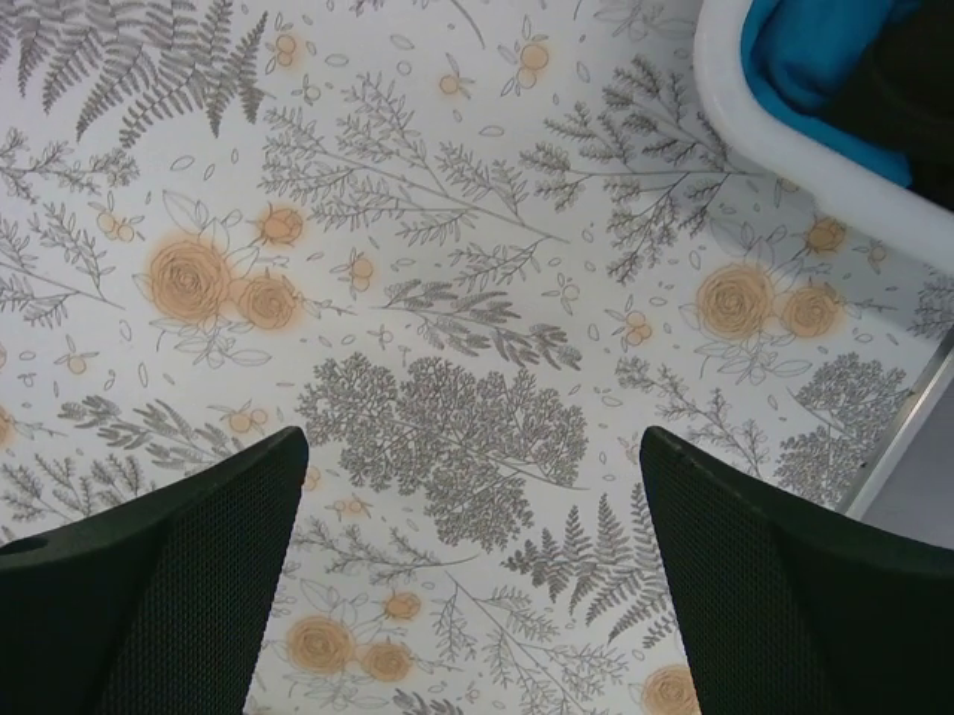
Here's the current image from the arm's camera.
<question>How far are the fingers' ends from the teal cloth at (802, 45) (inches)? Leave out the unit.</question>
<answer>7.1</answer>
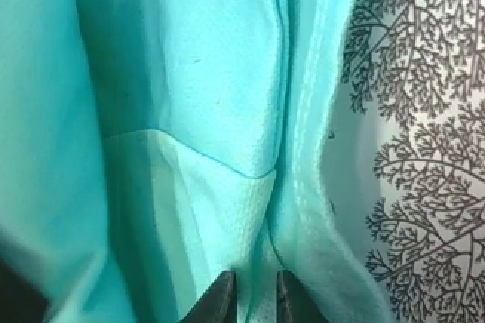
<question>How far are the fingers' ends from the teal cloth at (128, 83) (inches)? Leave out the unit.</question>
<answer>2.8</answer>
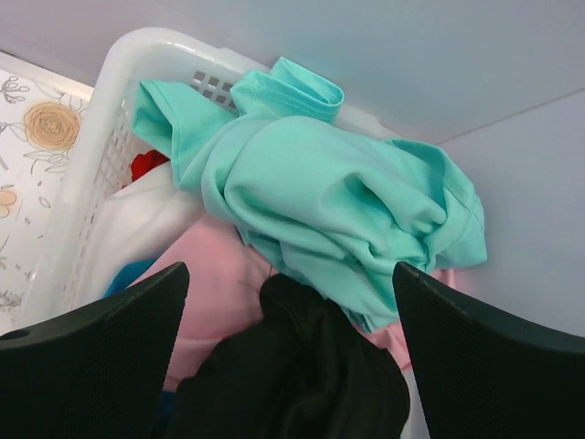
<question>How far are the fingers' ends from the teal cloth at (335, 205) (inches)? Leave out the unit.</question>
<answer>2.1</answer>
